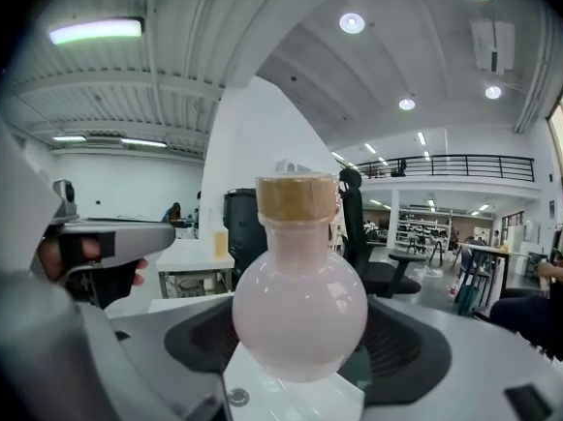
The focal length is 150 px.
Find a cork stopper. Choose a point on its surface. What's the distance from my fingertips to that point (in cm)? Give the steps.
Where the fingertips would meet: at (291, 294), depth ≈ 10.7 cm
Cork stopper: at (296, 198), depth ≈ 5.0 cm
Ahead = object depth − fingertip depth = 5.0 − 10.7 = -5.7 cm
Right of the fingertips ≈ 0.6 cm
Down from the fingertips ≈ -6.2 cm
Total distance = √(ahead² + right² + down²) = √((-5.7)² + 0.6² + (-6.2)²) = 8.4 cm
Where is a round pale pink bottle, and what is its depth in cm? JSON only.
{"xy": [300, 307], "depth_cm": 5.4}
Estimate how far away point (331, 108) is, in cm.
511.2
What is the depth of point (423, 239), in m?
4.180
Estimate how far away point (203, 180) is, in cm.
134.8
